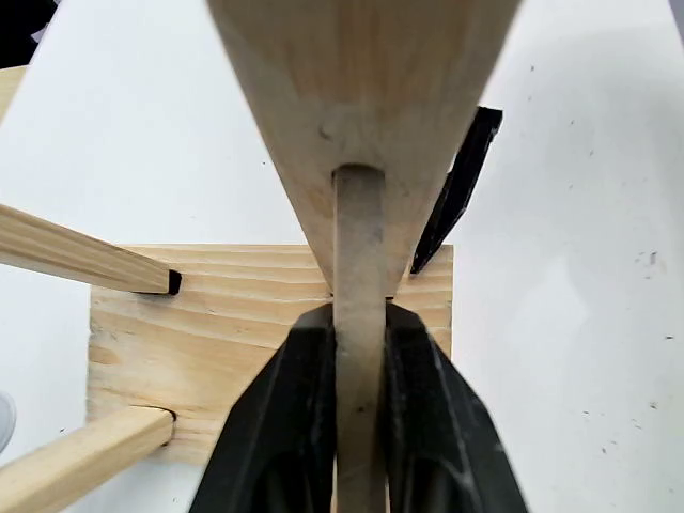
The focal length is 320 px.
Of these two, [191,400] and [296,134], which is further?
[191,400]

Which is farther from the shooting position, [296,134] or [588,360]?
[588,360]

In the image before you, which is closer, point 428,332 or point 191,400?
point 428,332

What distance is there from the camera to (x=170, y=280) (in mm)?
171

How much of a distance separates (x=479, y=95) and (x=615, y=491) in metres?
0.25

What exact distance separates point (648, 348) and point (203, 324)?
0.28 metres

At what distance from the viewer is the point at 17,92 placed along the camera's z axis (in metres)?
0.38

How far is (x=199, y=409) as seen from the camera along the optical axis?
0.17m

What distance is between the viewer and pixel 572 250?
0.24 meters

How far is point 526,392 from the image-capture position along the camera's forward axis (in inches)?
8.51

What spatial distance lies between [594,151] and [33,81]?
1.973ft

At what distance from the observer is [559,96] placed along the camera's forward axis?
10.91 inches

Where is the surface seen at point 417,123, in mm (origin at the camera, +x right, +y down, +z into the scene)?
(12, -30, 61)

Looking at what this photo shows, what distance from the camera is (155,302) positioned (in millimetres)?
177

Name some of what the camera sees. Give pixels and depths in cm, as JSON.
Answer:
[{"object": "round crossbar", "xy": [360, 426], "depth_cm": 7.2}]

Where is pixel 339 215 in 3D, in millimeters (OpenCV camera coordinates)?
(-3, -16, 76)

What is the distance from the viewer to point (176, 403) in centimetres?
17.5

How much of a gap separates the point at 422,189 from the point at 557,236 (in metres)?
0.21
